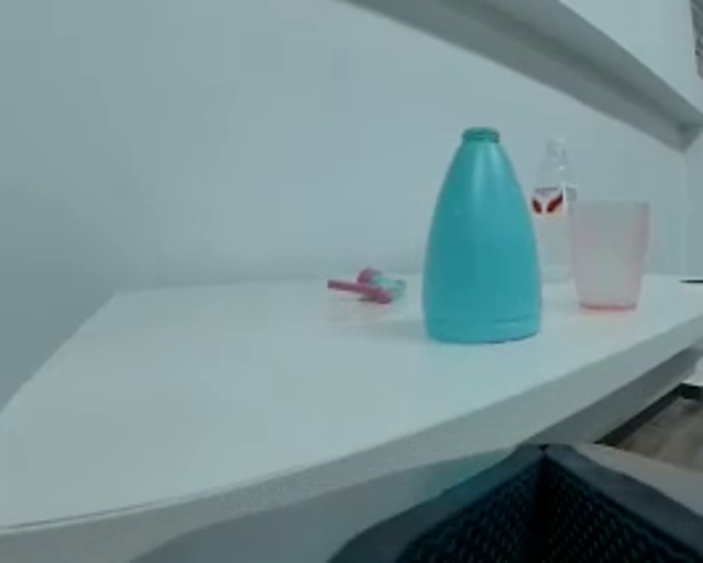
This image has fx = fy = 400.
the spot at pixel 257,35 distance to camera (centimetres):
70.5
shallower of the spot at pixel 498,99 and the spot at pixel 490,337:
spot at pixel 490,337
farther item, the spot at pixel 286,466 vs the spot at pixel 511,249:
spot at pixel 511,249
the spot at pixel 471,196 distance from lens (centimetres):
23.1
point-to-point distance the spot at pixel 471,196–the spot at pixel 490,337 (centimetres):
8.6
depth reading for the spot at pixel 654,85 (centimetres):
110.3
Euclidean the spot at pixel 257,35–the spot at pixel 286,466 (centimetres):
78.2
